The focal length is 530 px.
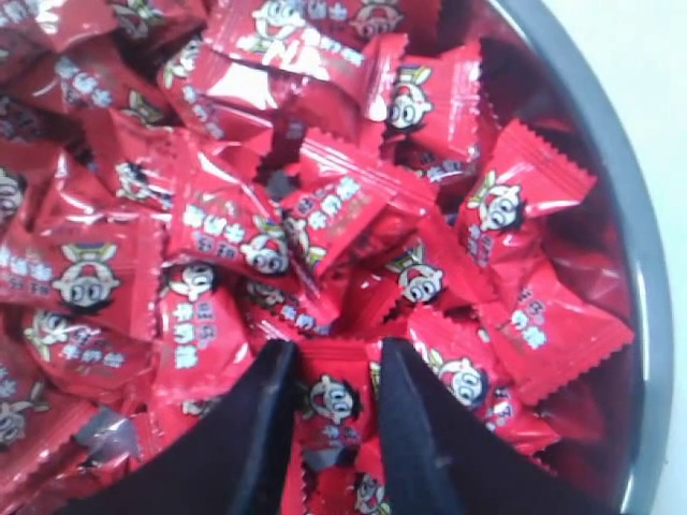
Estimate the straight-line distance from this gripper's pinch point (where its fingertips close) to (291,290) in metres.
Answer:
0.022

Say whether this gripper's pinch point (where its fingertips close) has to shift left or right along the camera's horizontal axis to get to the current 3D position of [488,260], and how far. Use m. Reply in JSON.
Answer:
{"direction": "right", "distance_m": 0.036}

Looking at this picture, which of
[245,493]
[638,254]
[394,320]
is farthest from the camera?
[394,320]

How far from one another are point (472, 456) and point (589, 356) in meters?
0.066

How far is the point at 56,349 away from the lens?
0.127 meters

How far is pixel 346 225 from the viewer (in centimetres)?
11.5

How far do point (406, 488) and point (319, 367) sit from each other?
3.8 centimetres

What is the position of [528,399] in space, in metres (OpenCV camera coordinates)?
(0.047, 0.041, 0.133)

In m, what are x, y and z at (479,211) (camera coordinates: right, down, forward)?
(0.033, -0.006, 0.128)

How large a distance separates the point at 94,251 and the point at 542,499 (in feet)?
0.321

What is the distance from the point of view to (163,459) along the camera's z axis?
0.071m

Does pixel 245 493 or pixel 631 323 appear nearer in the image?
pixel 245 493

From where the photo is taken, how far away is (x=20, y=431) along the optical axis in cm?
12.8

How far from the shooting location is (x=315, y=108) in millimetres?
117

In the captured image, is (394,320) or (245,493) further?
(394,320)

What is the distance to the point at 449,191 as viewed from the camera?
0.457 feet

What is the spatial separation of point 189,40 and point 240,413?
3.42 inches

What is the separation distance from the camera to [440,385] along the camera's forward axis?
0.093 meters

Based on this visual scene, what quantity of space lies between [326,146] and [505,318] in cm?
6.1

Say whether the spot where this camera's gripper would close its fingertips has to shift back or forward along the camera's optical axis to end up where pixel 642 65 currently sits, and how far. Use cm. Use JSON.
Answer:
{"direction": "forward", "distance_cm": 3.5}

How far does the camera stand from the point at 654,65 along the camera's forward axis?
0.156 m

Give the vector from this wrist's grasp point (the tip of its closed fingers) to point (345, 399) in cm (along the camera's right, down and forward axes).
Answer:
(0.1, 0.6, 0.1)

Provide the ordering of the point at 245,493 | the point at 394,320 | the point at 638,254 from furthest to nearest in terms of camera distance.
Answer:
the point at 394,320, the point at 638,254, the point at 245,493

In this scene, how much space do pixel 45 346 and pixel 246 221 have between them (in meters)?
0.060

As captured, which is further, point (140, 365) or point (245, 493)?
point (140, 365)

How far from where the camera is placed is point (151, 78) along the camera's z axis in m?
0.131

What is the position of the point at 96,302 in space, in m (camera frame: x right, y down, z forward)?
(-0.054, 0.015, 0.118)
